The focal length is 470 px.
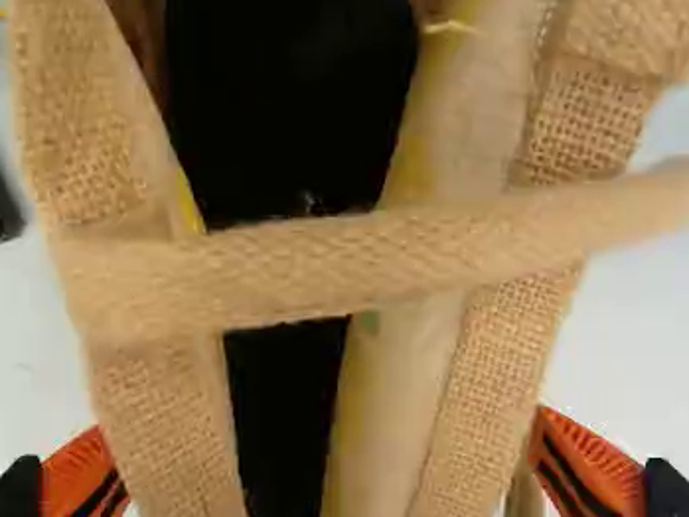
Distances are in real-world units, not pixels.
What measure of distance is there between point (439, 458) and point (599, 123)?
7.8 cm

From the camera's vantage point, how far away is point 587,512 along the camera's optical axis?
0.132 metres

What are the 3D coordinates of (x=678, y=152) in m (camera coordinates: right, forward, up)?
(0.265, 0.386, 0.083)

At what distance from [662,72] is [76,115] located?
0.344 feet

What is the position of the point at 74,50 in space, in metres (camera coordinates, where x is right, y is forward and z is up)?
(-0.047, 0.085, 0.036)

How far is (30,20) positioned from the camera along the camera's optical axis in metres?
0.083

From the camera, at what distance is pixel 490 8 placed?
3.62 inches

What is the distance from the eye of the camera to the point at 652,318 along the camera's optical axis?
0.403 metres

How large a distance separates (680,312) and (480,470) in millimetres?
393

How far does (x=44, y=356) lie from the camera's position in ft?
1.261

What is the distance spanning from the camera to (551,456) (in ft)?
0.508

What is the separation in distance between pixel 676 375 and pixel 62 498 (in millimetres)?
474

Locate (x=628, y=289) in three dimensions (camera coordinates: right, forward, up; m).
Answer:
(0.240, 0.399, -0.026)

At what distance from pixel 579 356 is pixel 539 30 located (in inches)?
14.87

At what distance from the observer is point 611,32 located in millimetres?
88

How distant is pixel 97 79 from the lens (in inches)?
3.43

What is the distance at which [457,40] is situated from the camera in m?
0.094
